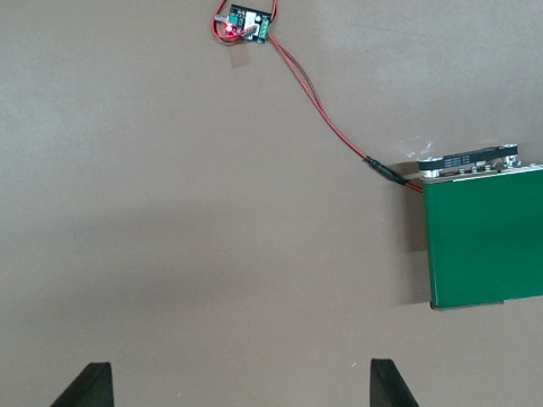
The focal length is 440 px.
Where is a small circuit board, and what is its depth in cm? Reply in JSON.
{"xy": [241, 19], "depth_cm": 51.2}
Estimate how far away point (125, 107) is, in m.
0.55
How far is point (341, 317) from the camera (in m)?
0.59
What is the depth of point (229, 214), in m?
0.57
